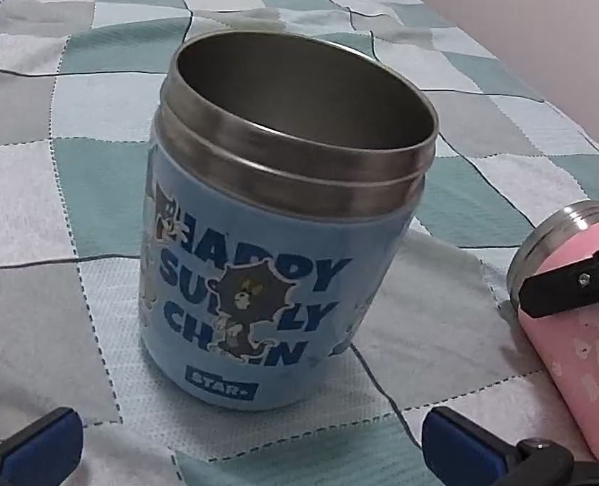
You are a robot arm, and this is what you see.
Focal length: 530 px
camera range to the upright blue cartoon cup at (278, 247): 12.8 centimetres
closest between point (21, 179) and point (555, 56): point (21, 179)
